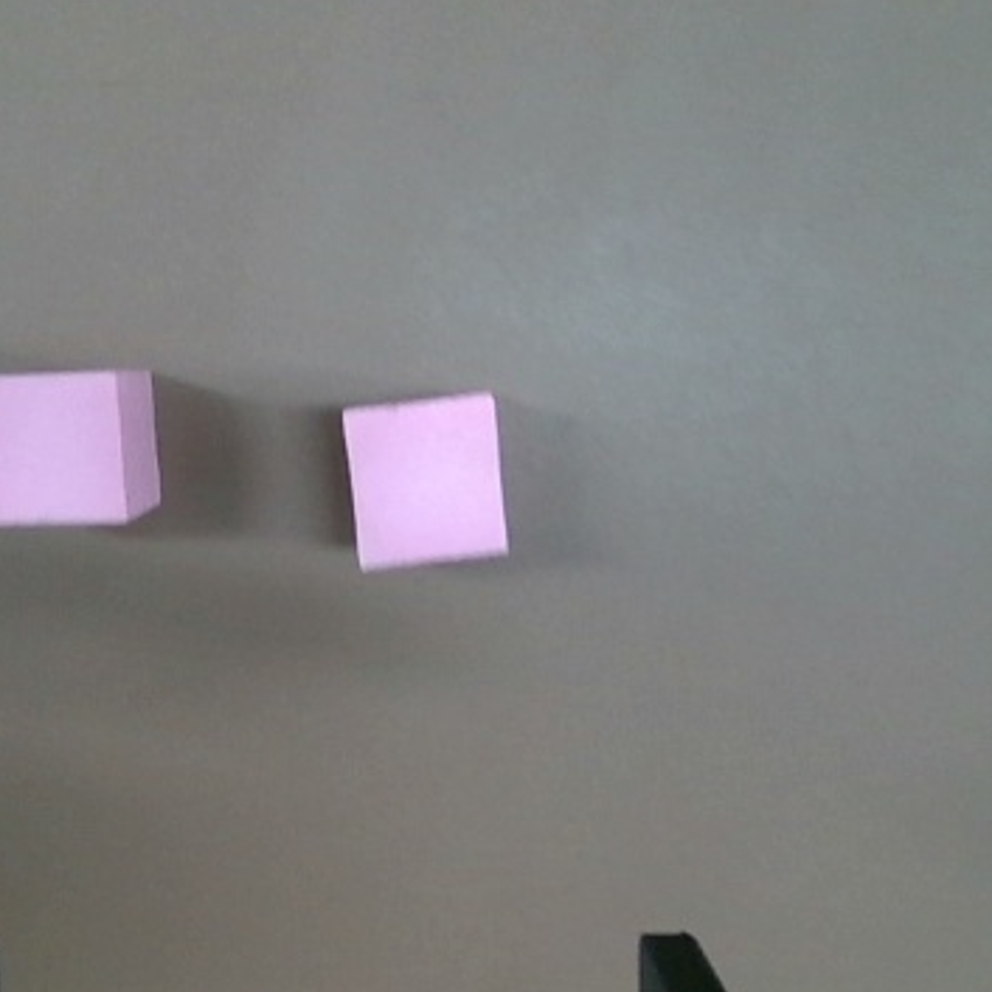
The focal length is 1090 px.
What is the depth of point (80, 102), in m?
0.463
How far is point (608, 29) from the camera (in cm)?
45.1
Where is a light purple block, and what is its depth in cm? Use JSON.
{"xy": [60, 439], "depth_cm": 42.8}
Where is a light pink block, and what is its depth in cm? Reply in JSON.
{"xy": [422, 453], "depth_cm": 43.3}
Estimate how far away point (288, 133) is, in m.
0.463
